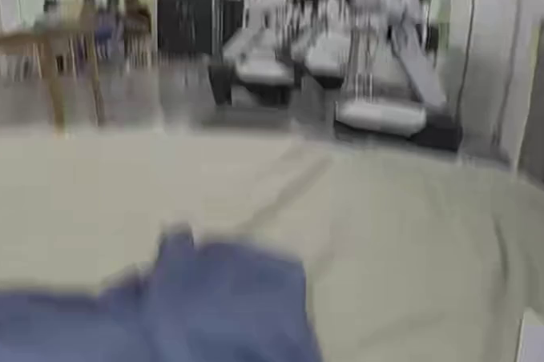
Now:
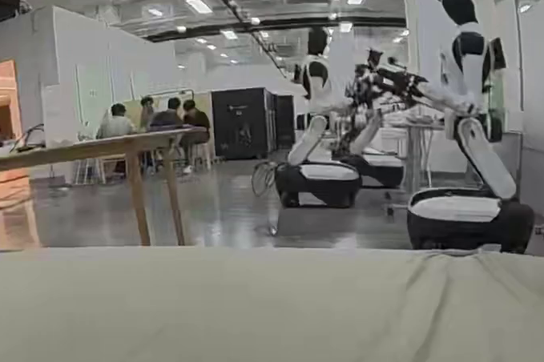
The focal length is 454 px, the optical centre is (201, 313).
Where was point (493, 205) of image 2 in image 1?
[419, 113]
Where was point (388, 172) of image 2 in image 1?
[327, 77]
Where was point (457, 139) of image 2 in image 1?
[391, 45]
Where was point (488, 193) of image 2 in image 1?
[416, 100]
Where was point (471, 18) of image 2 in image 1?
out of view
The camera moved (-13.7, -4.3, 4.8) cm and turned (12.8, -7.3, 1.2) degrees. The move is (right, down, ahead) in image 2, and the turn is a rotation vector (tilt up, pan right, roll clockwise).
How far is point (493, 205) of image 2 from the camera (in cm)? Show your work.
Same point in image 1: (419, 113)
Lens distortion: too large to triangulate
Depth by eye ≈ 205.5 cm
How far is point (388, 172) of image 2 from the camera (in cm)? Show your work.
Same point in image 1: (327, 77)
Lens distortion: too large to triangulate
Depth by eye ≈ 438.2 cm
